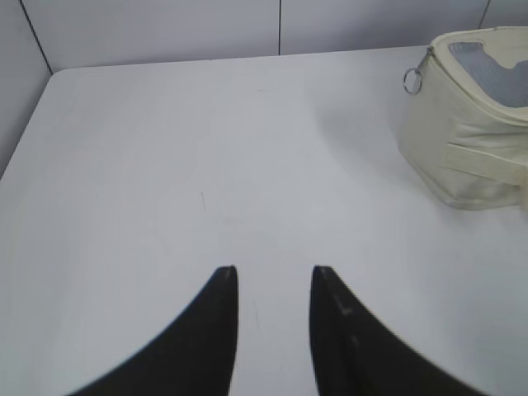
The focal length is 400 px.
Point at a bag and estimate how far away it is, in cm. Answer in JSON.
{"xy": [466, 144], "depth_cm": 39.9}
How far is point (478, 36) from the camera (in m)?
0.44
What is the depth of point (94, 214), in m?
0.45
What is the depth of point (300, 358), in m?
0.34
